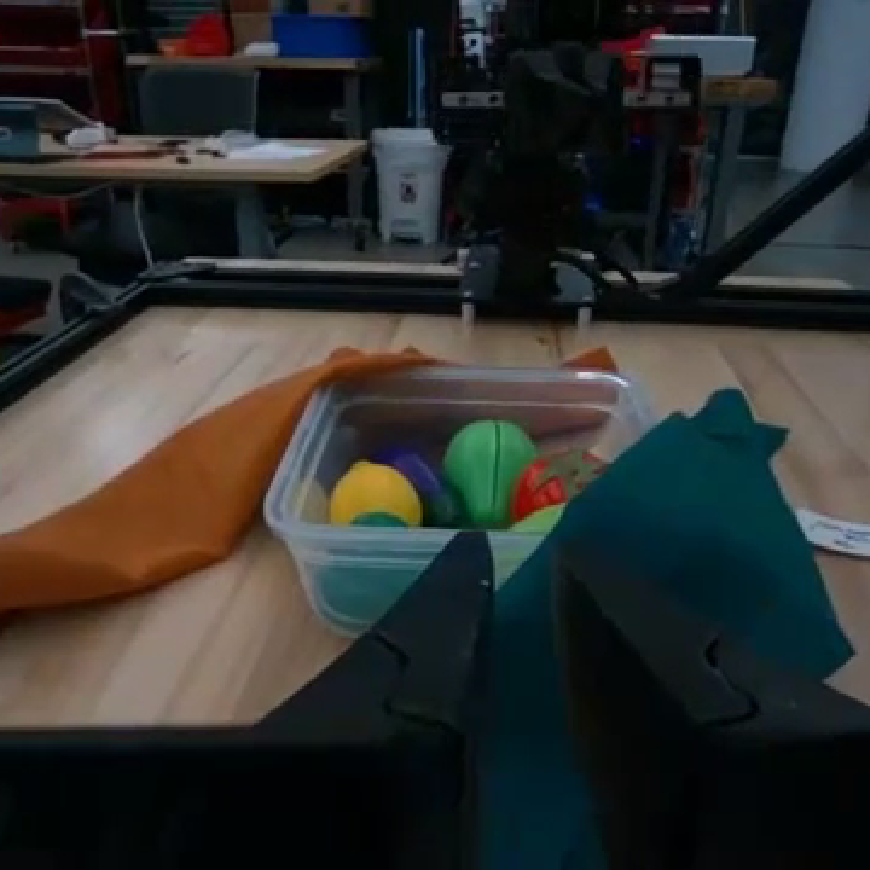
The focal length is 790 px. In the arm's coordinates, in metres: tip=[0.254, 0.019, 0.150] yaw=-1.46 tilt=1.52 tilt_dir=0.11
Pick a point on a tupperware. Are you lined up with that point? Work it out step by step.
Tupperware: at (363, 573)
Where the gripper would land if lowered straight down: below the image
Offset right in the image ≈ -0.042 m
Offset up in the image ≈ 0.165 m
Image right, in the arm's axes = (cos(yaw), sin(yaw)) = (cos(-1.46), sin(-1.46)) = (0.111, -0.994)
Image up, in the arm's axes = (-sin(yaw), cos(yaw)) = (0.994, 0.111)
Move = offset right * image right + offset up * image up = -0.042 * (0.111, -0.994) + 0.165 * (0.994, 0.111) = (0.159, 0.060) m
Goal = tip + move = (0.254, 0.019) + (0.159, 0.060) = (0.413, 0.079) m
Distance to move = sqrt(0.159^2 + 0.060^2) = 0.170 m
Lined up (within 0.02 m)? 0.170 >= 0.02, so no
